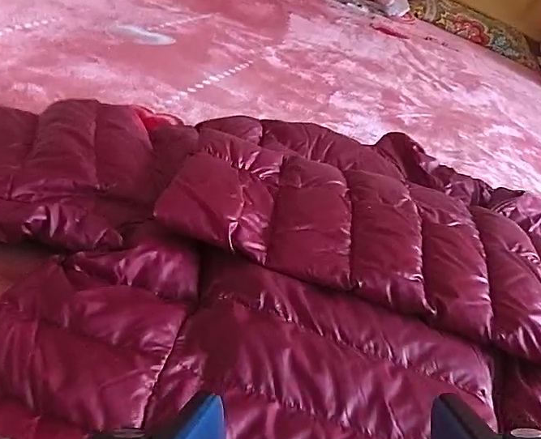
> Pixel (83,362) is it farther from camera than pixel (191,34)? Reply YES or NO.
NO
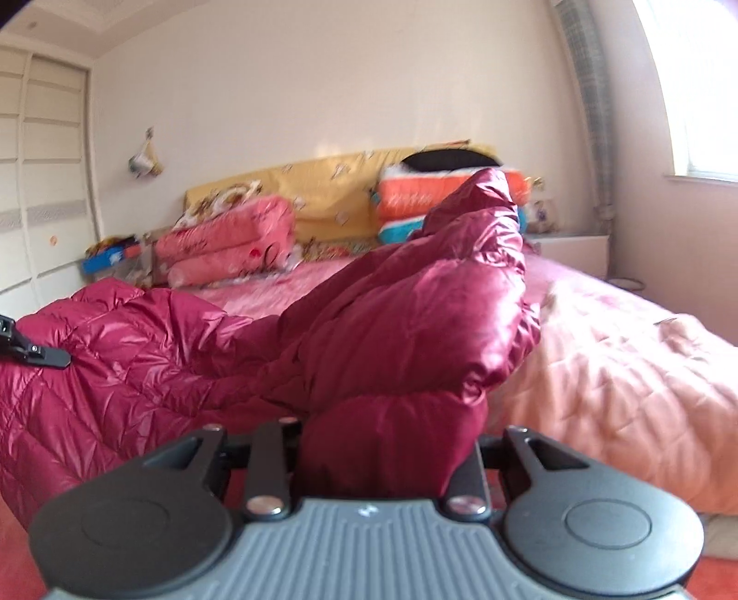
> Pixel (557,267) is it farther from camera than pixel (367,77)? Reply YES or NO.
NO
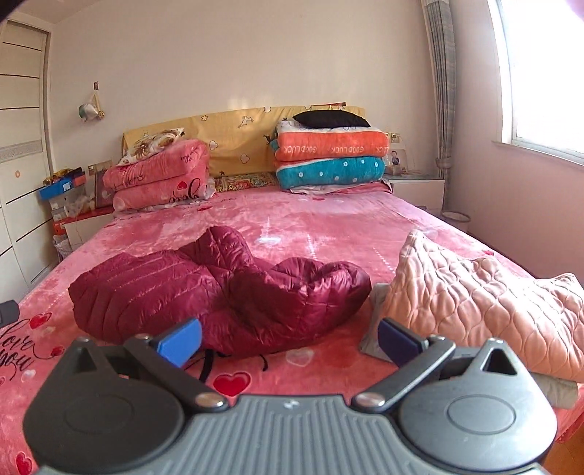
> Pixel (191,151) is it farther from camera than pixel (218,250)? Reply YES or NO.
YES
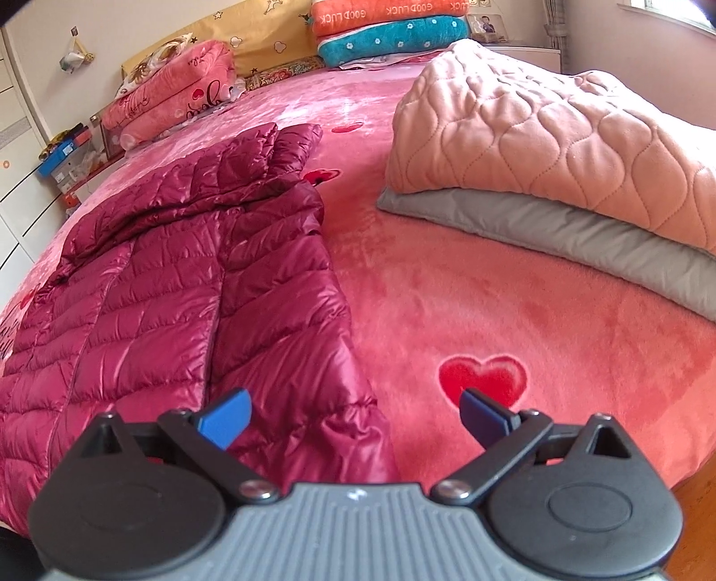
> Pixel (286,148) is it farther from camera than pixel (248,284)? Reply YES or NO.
YES
